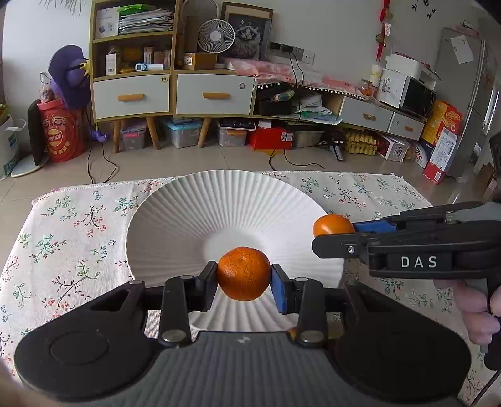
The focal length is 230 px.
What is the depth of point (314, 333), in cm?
6.1
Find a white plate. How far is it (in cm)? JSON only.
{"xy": [202, 215], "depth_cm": 26.2}
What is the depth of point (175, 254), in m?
0.215
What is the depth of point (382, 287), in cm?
23.0
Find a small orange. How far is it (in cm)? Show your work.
Position in the image: (244, 270)
Edges: (243, 246), (243, 300)
Size in pixels = 300 - 246 = 54 px
True size ≈ 3.4 cm
Depth = focal length * true size / size in pixels = 230 * 3.4 / 54 = 14.5 cm
